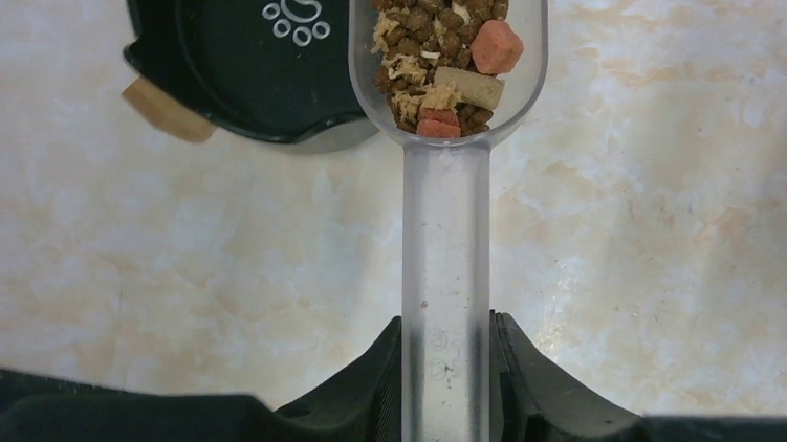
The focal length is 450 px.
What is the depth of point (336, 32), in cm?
21.9
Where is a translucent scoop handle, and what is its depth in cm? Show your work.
Position in the image: (445, 293)
Opposite edges: (402, 322), (488, 323)
Span in pixels = sqrt((488 - 402)**2 + (323 - 322)**2) = 86 px
Real span ~ 2.3 cm
Distance = focal length * real span / span in pixels = 450 * 2.3 / 86 = 12.0 cm
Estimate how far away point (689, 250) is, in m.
0.281
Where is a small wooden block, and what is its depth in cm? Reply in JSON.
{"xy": [161, 110], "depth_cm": 20.4}
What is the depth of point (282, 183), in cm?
24.7
